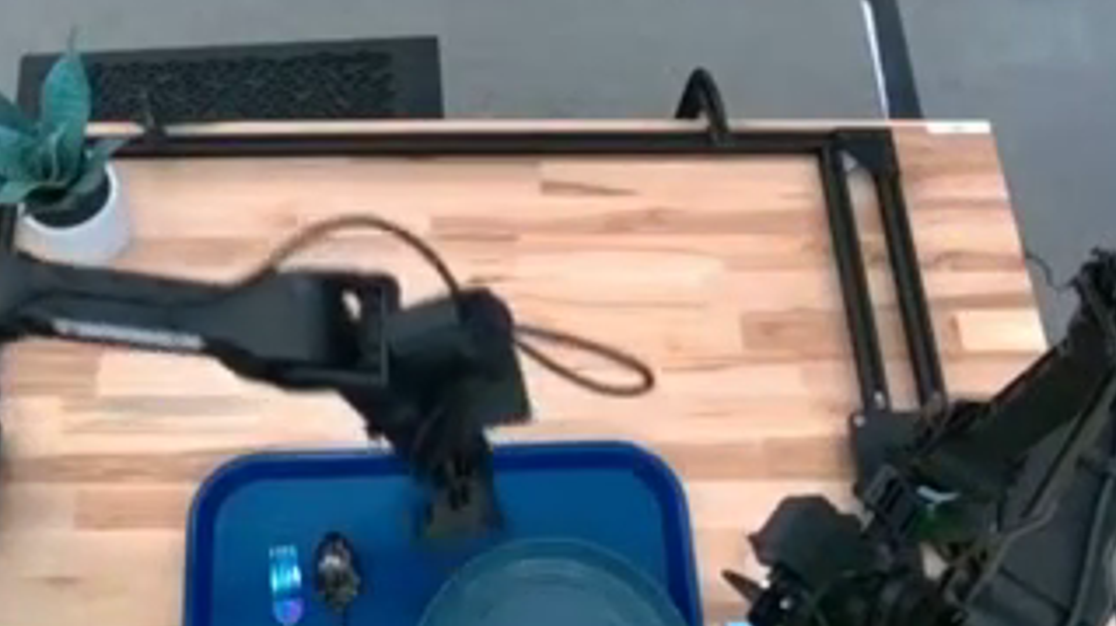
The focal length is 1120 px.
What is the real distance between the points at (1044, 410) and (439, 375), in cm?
43.9
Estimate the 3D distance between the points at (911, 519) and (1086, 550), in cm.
16.9
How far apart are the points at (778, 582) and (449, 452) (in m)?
0.252
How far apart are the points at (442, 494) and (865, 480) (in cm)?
28.1
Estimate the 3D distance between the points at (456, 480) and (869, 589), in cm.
27.4
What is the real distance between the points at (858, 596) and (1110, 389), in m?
0.183
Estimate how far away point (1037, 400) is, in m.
0.793
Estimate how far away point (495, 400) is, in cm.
79.0
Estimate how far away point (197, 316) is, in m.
0.702
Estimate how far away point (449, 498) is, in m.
0.778
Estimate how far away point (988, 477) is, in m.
0.871
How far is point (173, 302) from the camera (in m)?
0.700
